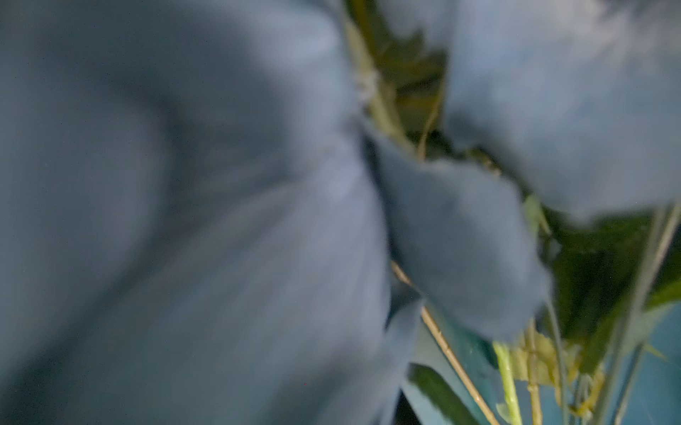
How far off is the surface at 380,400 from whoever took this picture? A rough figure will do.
Approximately 0.04 meters.
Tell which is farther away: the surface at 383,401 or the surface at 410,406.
The surface at 410,406.
